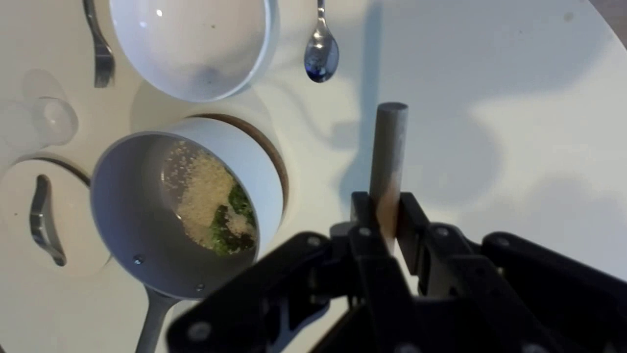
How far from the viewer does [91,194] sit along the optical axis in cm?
38.7

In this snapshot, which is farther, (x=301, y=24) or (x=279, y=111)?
(x=279, y=111)

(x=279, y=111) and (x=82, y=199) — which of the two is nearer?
(x=279, y=111)

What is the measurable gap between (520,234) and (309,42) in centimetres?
33.8

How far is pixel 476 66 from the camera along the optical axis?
382mm

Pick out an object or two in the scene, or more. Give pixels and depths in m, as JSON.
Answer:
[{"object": "pot", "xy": [125, 221], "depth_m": 0.437}]

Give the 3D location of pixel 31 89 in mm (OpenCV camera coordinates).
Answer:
(-399, -123, 505)

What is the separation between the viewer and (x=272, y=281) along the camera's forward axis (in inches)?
3.95

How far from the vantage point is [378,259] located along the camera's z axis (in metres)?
0.104

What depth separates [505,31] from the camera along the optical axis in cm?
36.7

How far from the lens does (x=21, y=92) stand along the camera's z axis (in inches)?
20.06

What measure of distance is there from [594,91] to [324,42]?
0.932ft

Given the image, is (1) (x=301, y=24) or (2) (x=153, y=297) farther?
(2) (x=153, y=297)

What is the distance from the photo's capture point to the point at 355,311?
9.4cm

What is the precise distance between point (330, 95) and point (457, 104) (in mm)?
143

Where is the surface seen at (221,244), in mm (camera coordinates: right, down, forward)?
(-123, 88, 466)

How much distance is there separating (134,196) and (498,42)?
1.488 ft

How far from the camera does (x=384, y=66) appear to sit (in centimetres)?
40.0
